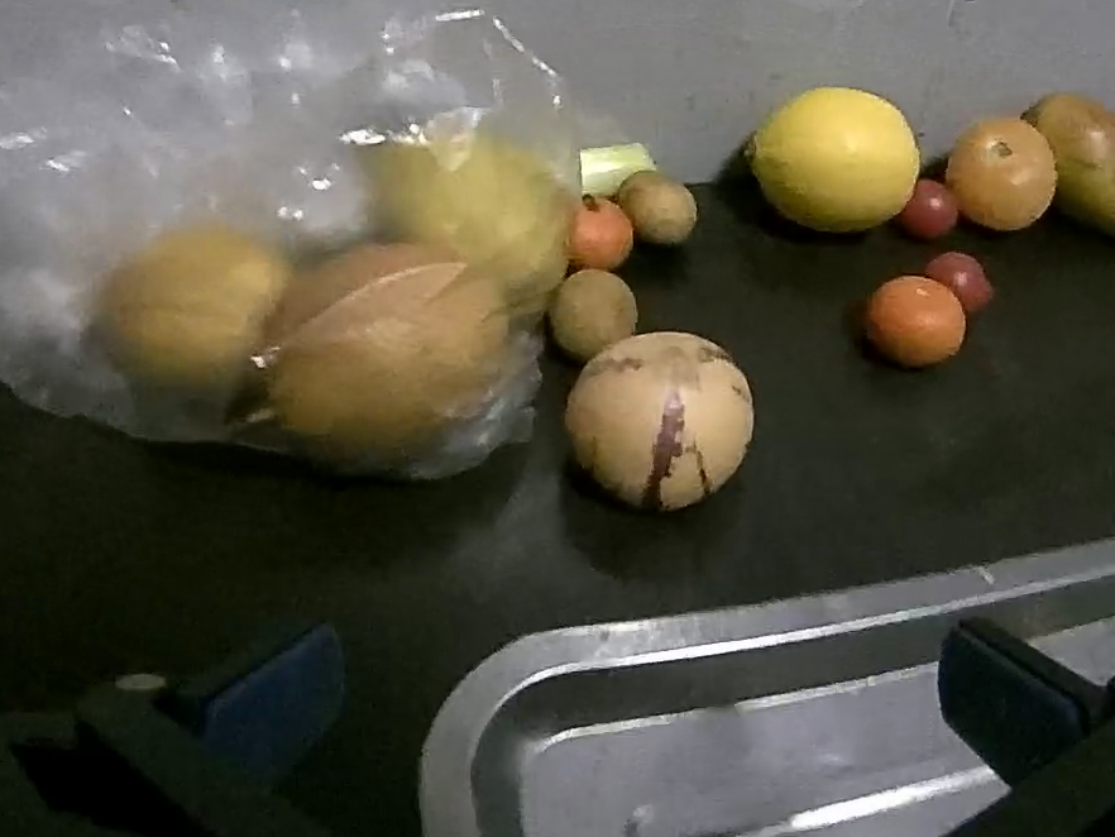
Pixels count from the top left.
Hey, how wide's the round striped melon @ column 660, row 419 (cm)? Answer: 5 cm
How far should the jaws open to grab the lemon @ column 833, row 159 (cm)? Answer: 6 cm
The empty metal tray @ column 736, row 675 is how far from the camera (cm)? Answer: 20 cm
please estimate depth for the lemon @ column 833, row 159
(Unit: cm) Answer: 30 cm
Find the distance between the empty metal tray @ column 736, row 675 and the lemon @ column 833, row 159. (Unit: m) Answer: 0.18 m
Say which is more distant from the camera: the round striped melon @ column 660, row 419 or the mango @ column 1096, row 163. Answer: the mango
